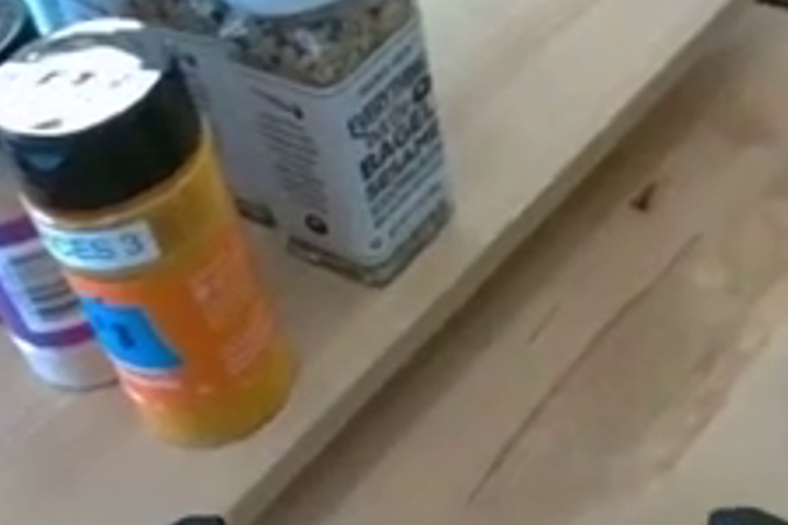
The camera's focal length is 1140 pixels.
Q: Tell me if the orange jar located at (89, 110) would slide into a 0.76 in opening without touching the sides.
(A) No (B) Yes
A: A
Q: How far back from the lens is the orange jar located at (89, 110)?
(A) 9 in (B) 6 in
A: A
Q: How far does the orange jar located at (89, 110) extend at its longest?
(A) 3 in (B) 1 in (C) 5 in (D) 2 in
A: C
